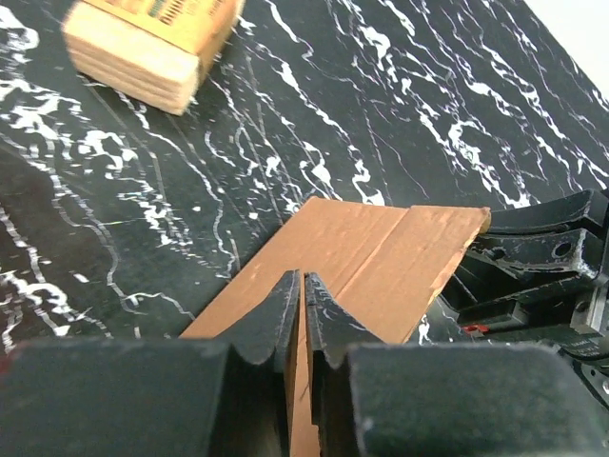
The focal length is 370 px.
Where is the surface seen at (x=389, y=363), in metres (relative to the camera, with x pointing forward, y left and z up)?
(0.033, -0.007, -0.012)

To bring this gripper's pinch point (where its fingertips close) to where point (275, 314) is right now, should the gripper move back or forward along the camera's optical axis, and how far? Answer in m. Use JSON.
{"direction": "back", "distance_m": 0.053}

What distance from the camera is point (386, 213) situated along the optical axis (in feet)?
0.772

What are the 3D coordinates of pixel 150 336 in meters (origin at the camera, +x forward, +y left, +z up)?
(0.284, 0.119, -0.080)

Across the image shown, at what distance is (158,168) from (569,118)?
1.655 feet

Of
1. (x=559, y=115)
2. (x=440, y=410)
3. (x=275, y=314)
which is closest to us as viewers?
(x=440, y=410)

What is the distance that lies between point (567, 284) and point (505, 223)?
0.048 meters

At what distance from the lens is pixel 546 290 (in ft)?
0.604

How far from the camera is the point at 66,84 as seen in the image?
317mm

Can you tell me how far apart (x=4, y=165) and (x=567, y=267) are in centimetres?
38.2

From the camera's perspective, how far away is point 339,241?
0.241 meters

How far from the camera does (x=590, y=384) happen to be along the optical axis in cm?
36.8

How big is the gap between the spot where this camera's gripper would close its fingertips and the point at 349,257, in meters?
0.078

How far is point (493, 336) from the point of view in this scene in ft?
0.757

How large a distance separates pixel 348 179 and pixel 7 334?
302mm

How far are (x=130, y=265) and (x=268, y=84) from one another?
216 millimetres

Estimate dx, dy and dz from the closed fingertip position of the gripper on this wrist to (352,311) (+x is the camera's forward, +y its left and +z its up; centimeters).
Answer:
(3.5, -2.5, -2.0)

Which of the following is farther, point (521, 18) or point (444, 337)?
point (521, 18)

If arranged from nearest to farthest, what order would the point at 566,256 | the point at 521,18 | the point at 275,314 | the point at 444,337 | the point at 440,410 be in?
1. the point at 440,410
2. the point at 275,314
3. the point at 566,256
4. the point at 444,337
5. the point at 521,18

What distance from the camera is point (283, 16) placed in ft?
1.303

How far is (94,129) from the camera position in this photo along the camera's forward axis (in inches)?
12.32

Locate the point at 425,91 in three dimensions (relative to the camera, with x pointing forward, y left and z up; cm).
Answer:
(42.3, -13.7, 16.1)

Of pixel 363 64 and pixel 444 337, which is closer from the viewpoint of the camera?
pixel 444 337

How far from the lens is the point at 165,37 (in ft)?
0.972

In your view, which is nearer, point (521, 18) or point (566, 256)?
point (566, 256)

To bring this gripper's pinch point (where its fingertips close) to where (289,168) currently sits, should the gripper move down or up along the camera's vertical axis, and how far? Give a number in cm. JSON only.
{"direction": "up", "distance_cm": 8.0}

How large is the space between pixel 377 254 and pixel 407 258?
21 millimetres
